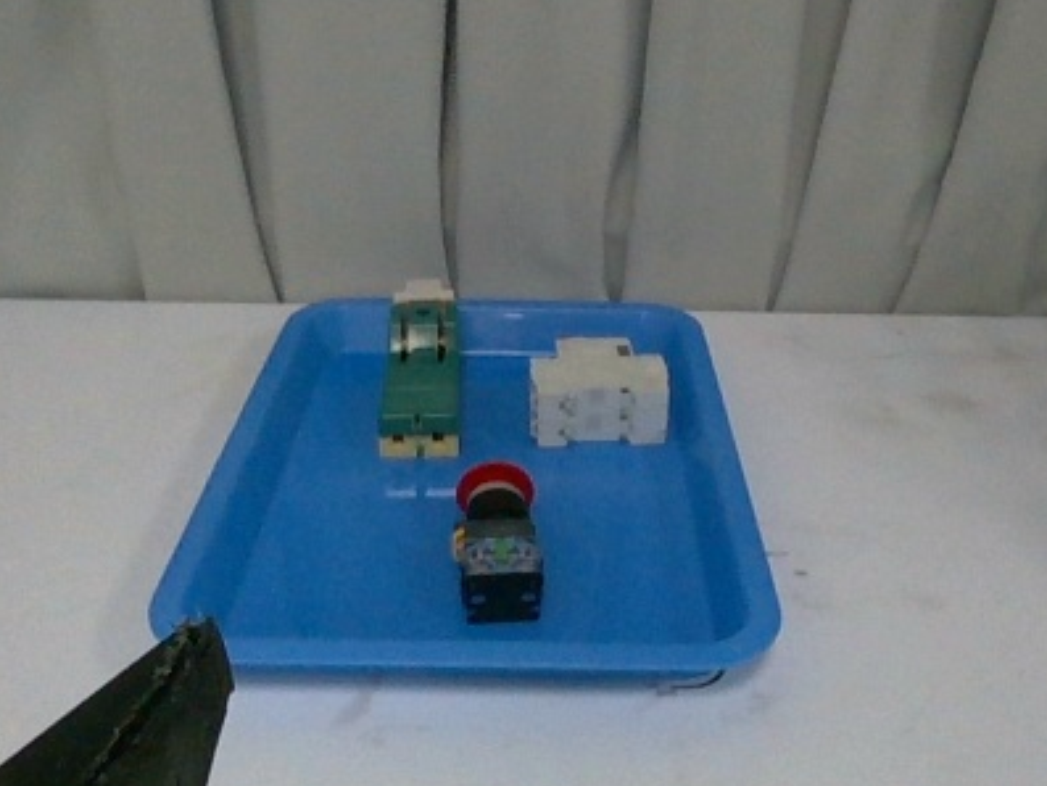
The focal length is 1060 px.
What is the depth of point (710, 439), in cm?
56.3
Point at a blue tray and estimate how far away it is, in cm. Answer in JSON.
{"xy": [278, 560], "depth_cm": 51.4}
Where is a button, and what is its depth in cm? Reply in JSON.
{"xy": [502, 547], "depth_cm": 47.9}
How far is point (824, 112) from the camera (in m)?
0.655
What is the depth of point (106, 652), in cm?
45.8
